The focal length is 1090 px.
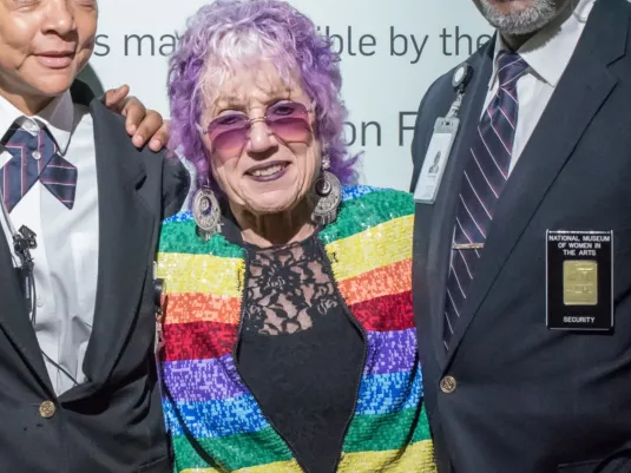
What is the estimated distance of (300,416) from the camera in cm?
236

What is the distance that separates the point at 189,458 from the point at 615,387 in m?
0.90

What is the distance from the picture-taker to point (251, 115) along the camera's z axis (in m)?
2.44

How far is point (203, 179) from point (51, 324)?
490mm

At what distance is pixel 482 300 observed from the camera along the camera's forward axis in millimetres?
2361

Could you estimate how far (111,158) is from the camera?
8.41 feet

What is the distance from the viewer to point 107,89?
3.15 m

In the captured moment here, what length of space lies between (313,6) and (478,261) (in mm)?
1137

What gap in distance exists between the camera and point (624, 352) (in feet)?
7.66

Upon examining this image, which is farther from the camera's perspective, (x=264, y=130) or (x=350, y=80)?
(x=350, y=80)

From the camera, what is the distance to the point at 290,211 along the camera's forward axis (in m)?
2.54

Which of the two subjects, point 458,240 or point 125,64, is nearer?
point 458,240

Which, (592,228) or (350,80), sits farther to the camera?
(350,80)

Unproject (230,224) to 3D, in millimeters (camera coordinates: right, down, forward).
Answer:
(-197, -27, 2519)

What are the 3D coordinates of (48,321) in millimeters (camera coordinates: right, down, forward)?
(-601, 193, 2435)

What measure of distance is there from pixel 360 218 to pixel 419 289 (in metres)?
0.21

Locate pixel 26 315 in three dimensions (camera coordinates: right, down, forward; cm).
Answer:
(-63, 17, 235)

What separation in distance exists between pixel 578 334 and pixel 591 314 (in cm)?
5

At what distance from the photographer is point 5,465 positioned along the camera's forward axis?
2.33 meters

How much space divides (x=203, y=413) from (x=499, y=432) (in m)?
0.62

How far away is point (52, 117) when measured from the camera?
256cm
